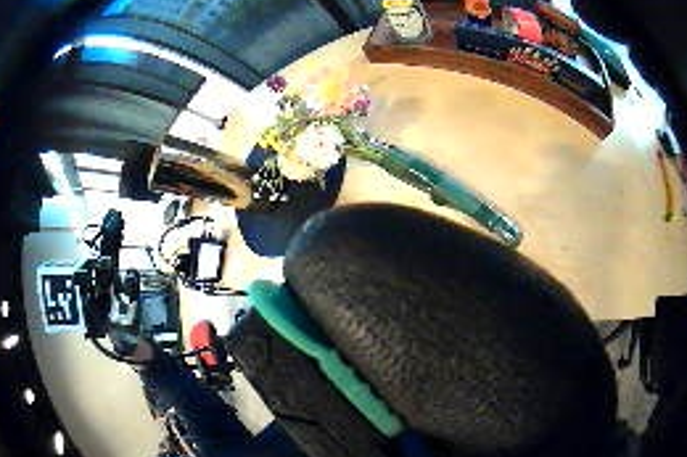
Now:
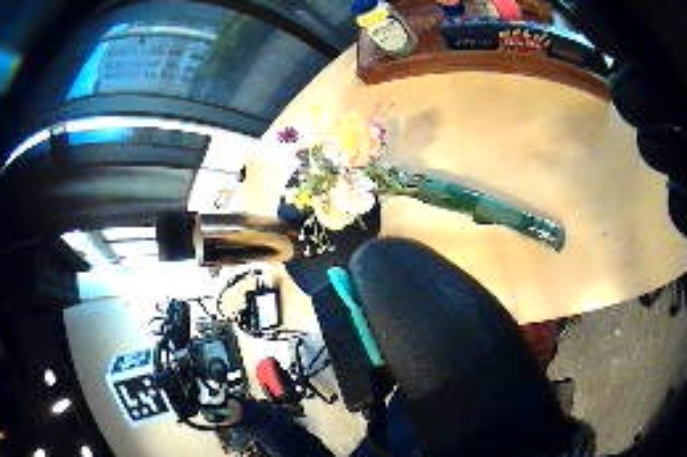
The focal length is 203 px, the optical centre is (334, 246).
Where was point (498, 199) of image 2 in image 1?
[459, 184]
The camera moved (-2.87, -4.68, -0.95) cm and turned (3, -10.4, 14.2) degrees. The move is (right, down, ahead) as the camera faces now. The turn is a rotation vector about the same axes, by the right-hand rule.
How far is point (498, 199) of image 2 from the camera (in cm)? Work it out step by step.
Match in image 1: (459, 184)
Lens distortion: too large to triangulate
Depth ≈ 21.7 cm
